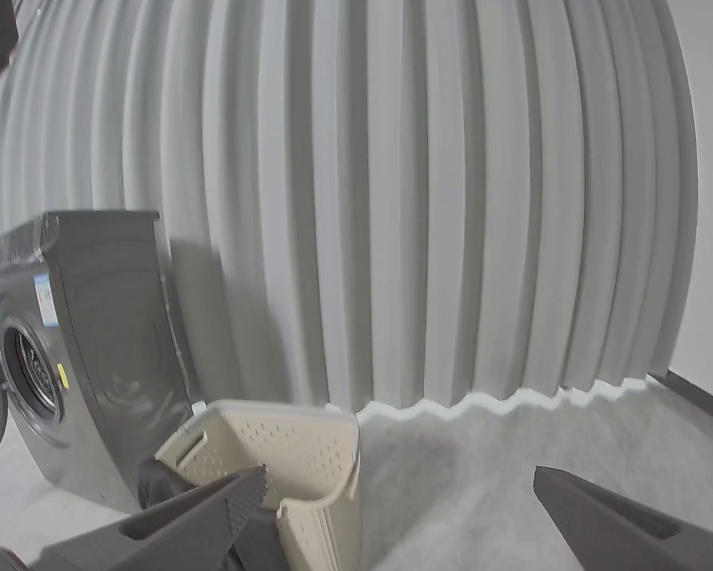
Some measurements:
which farther the spot at pixel (328, 453) or the spot at pixel (585, 161): the spot at pixel (585, 161)
viewer distance to the spot at pixel (604, 326): 94 cm
line length the spot at pixel (141, 376) to the spot at pixel (519, 393): 142 cm
the spot at pixel (141, 376) distance from viewpoint: 72 cm
distance camera to the spot at pixel (519, 393): 111 cm
